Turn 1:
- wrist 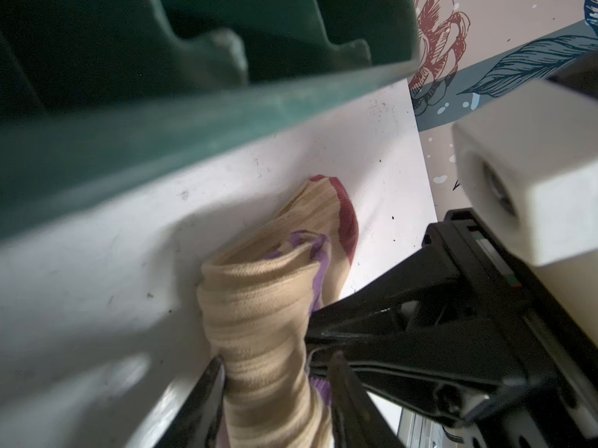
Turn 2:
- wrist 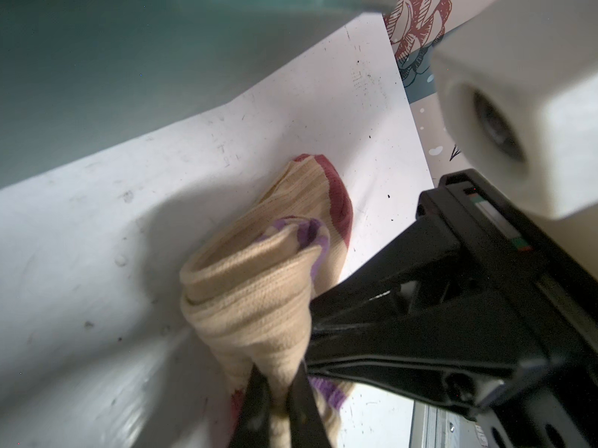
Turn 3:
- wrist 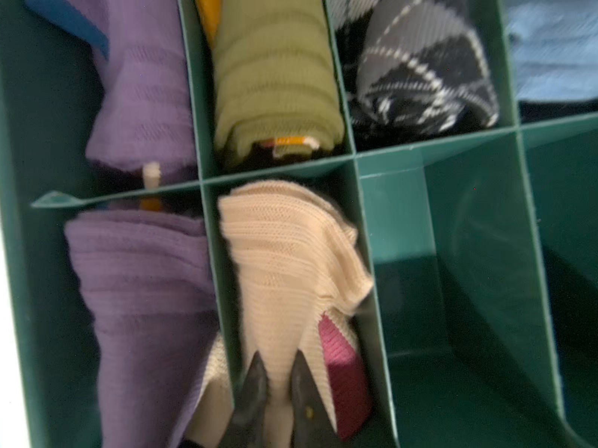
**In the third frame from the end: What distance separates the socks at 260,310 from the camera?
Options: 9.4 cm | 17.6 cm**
9.4 cm

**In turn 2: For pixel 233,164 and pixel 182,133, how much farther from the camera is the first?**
2.0 cm.

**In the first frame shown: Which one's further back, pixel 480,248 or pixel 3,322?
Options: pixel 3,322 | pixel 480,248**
pixel 480,248

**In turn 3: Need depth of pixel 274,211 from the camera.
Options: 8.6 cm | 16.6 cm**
8.6 cm

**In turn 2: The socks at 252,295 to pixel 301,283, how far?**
1.6 cm.

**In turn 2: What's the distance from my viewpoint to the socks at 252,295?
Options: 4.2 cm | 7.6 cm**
7.6 cm

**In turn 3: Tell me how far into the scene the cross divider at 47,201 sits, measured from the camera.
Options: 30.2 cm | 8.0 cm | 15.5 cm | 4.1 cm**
8.0 cm

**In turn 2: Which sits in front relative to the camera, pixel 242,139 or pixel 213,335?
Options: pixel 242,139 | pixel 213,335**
pixel 213,335

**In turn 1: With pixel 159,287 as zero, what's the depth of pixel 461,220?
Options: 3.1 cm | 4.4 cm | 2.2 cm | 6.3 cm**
4.4 cm

